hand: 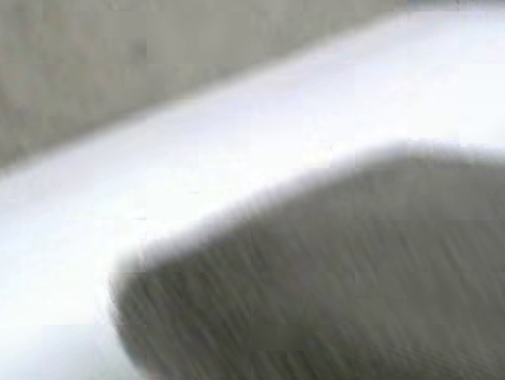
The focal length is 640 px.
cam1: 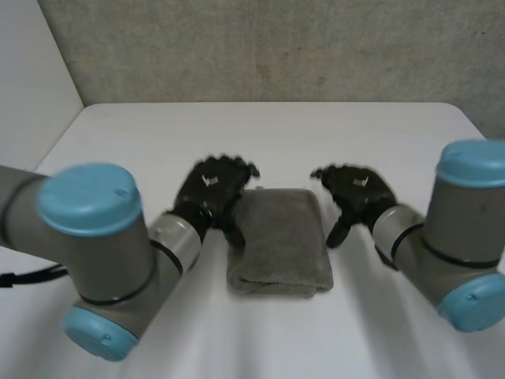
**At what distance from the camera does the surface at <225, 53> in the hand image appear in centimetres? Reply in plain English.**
79.3 cm.

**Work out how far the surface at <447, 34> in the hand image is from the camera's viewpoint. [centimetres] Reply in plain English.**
Around 81.0 cm.

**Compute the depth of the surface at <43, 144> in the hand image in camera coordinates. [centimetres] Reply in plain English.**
Roughly 68.7 cm from the viewpoint.

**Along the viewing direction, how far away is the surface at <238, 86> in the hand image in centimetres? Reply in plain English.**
About 76.3 cm.

